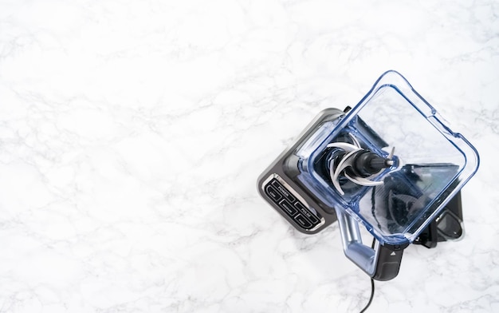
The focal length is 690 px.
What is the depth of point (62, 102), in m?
1.24
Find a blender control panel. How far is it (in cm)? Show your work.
Location: (291, 204)
Endpoints: (267, 182), (315, 227)
Size in the image = √((315 - 267)² + (227 - 182)²) = 66 px
True size ≈ 11.2 cm
Depth = focal length × true size / size in the image = 690 × 11.2 / 66 = 117.1 cm
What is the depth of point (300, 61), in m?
1.25
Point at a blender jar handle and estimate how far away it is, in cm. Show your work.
Location: (367, 255)
Endpoints: (335, 211), (396, 275)
Size in the image = √((396 - 335)² + (275 - 211)²) = 88 px
True size ≈ 13.6 cm
Depth = focal length × true size / size in the image = 690 × 13.6 / 88 = 106.6 cm
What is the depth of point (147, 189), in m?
1.24
